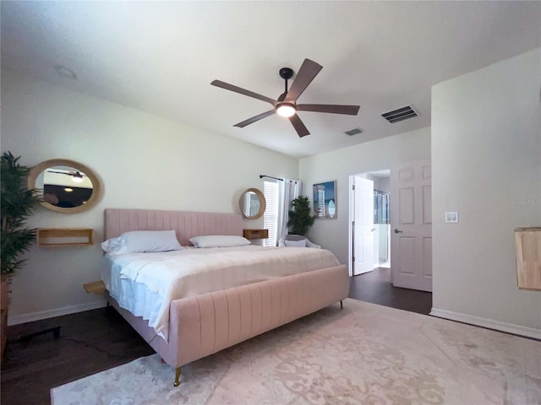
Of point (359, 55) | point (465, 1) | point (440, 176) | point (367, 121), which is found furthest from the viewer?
point (367, 121)

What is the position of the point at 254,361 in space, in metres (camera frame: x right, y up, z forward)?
(-0.13, -1.23, 1.90)

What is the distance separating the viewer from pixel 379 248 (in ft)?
22.6

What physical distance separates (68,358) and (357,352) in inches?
91.4

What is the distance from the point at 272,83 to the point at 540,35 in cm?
241

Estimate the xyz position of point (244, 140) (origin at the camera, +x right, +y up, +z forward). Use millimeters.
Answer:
(-499, 1202, 4770)

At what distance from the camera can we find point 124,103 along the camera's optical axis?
11.0 ft

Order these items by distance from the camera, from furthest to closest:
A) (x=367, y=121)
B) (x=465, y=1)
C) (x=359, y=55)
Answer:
1. (x=367, y=121)
2. (x=359, y=55)
3. (x=465, y=1)

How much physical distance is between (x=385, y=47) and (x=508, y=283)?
2551mm

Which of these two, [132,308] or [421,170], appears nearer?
[132,308]

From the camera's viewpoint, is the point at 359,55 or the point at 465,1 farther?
the point at 359,55

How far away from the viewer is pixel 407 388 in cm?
159

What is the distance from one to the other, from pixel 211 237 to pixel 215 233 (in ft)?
1.62

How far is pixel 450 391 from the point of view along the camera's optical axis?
5.14 ft

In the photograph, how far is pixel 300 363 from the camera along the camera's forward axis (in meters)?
1.87

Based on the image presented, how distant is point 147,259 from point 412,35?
301 cm

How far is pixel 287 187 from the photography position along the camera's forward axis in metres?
5.48

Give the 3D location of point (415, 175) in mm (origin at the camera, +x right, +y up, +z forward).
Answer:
(2457, 451, 4180)

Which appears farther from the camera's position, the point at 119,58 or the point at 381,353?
the point at 119,58

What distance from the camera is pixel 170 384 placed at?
5.33 ft

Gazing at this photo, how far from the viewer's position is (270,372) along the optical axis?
5.75 ft

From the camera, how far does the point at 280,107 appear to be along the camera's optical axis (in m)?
2.45

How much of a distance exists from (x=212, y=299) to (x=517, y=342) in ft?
8.80
